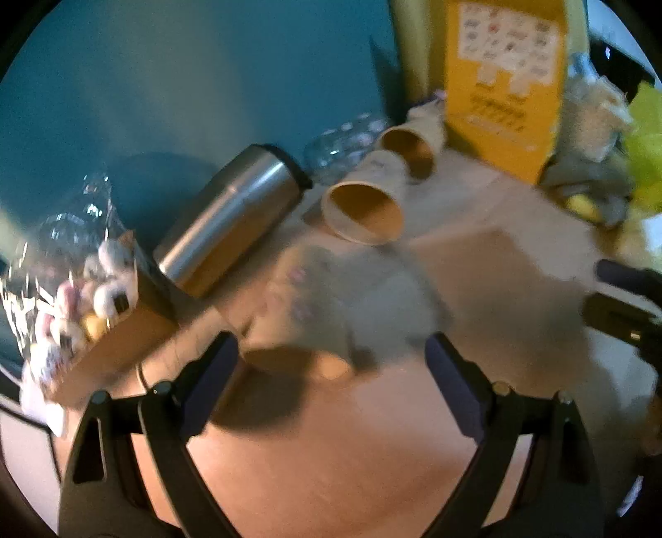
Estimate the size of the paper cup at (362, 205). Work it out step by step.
Physical size ≈ 8.4 cm
Opposite edges: (360, 243), (367, 155)
Apparent size = √((367 - 360)² + (243 - 155)²) = 88 px
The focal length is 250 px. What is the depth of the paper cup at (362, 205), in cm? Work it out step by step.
Depth = focal length × physical size / apparent size = 250 × 8.4 / 88 = 23.9 cm
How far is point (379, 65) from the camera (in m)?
0.270
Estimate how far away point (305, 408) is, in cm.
16.4
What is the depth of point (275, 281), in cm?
16.3
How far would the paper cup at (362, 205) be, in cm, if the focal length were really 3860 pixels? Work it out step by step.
Depth = focal length × physical size / apparent size = 3860 × 8.4 / 88 = 368.5 cm
